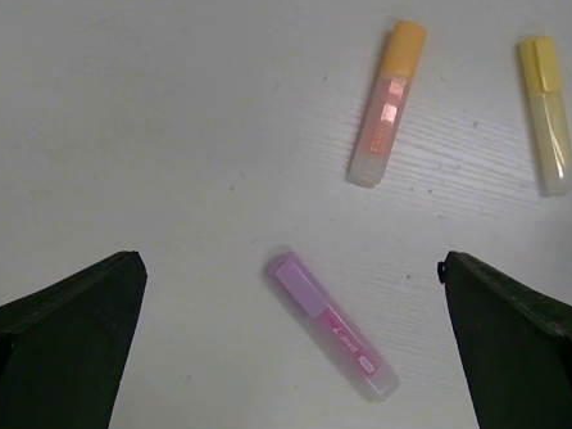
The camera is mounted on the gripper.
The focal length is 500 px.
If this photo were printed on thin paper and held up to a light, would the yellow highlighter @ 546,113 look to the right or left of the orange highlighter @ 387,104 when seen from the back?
left
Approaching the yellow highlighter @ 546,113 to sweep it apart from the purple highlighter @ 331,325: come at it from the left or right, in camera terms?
left
